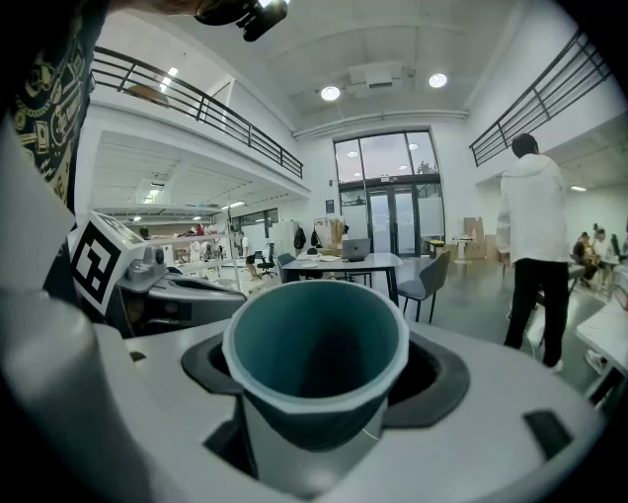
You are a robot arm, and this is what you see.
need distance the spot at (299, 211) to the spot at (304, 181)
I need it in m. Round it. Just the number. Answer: 1.1
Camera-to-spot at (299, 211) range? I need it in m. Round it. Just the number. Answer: 5.4
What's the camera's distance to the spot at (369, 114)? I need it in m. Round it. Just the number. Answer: 3.6
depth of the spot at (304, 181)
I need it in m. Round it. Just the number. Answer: 5.1
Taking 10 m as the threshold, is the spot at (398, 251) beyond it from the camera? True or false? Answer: false
